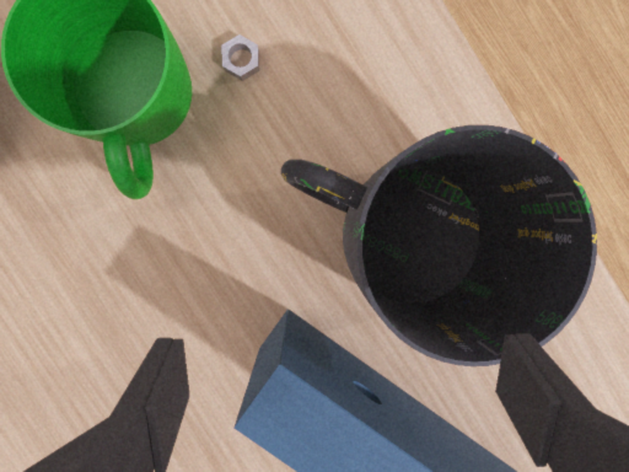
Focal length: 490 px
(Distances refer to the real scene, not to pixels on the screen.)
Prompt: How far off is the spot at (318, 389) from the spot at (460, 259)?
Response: About 13.5 cm

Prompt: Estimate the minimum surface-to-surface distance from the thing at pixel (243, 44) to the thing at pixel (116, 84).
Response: About 1.8 cm

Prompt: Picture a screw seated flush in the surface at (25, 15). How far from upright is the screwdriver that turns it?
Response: About 89 deg

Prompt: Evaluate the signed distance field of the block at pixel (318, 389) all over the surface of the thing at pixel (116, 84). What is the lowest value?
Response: About 9.3 cm

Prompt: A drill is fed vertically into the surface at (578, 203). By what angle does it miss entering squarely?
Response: About 89 deg

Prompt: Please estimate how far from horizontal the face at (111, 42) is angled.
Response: About 1 deg

